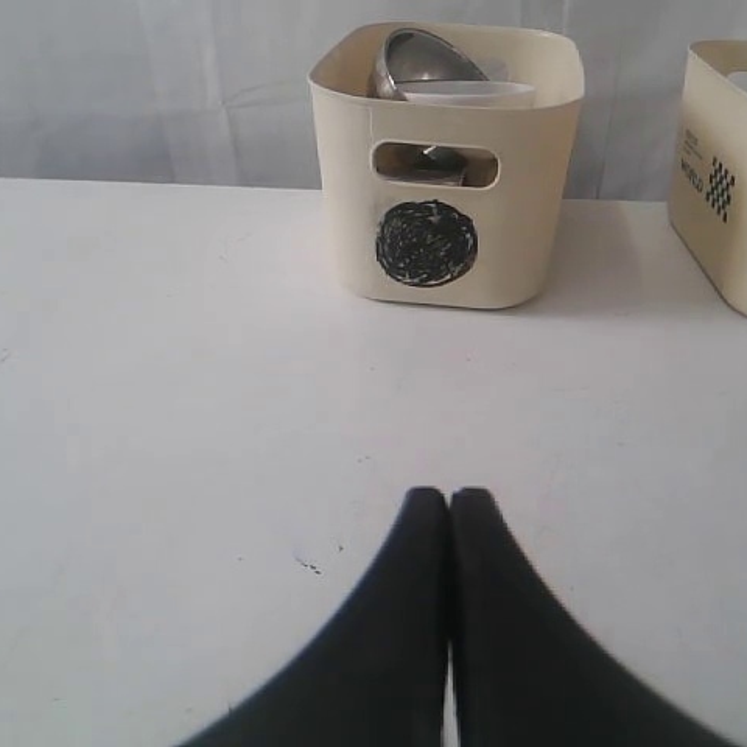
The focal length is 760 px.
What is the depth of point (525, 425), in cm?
47.3
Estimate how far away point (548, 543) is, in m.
0.38
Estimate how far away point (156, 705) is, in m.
0.30
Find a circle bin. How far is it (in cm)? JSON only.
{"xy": [414, 240], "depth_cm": 57.6}
